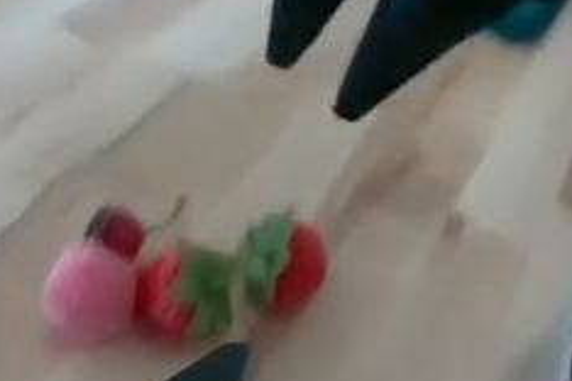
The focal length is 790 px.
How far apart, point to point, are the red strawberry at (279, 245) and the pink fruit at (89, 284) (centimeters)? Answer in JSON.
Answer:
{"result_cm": 6.9}
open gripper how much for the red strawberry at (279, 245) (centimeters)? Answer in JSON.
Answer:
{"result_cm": 3.4}
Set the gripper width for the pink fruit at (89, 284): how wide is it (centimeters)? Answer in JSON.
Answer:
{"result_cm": 3.0}
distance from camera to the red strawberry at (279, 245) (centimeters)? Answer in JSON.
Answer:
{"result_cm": 29.2}
